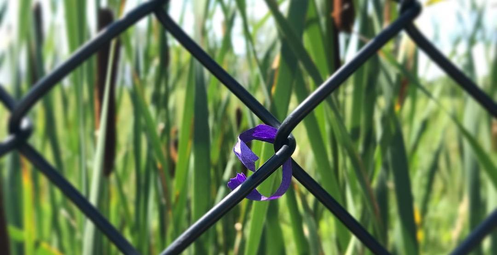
How far into the scene is the brown cattail head seen at [100, 91], counting from the camera?
=> about 698 mm
I'm trying to tell which is farther from the camera, the surface at [331, 24] or the surface at [14, 77].
=> the surface at [14, 77]
Say the depth of the surface at [14, 73].
=> about 783 mm
From the camera, how far is the surface at [268, 133]?
=> about 453 mm
Length of the straight line joining the surface at [268, 133] and the brown cattail head seen at [100, 91]?
=> about 289 mm
Could you work out the distance between the surface at [14, 77] and the surface at [331, 24]?
=> about 347 mm
